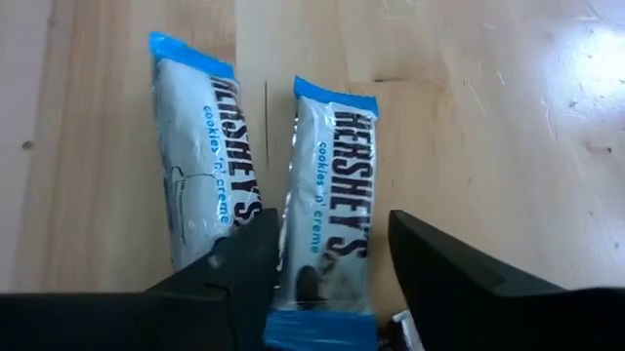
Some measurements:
Estimate the real-world distance between the spot at 304,37 and the spot at 126,21. Tell me briefly.
approx 2.8 inches
what depth is the spot at 242,231 at
Answer in a sentence.
Its depth is about 3.5 inches.
What distance separates the spot at 164,97 from the spot at 242,231? Answer in a sentence.
I get 1.9 inches.
